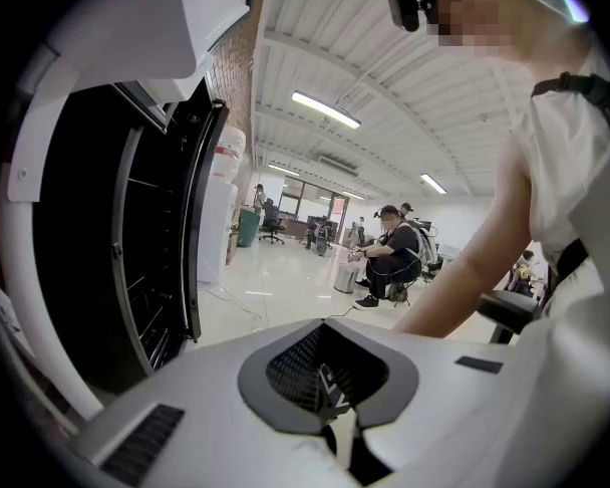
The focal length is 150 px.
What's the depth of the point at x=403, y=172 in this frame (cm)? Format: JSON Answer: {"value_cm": 361.6}
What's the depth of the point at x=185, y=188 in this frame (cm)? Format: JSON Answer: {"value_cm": 44.5}
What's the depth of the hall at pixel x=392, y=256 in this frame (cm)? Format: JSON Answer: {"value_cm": 155.6}
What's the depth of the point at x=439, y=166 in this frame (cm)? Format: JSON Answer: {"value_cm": 267.8}
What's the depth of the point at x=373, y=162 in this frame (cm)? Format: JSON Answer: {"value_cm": 347.1}
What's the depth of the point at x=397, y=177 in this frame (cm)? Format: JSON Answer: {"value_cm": 376.7}
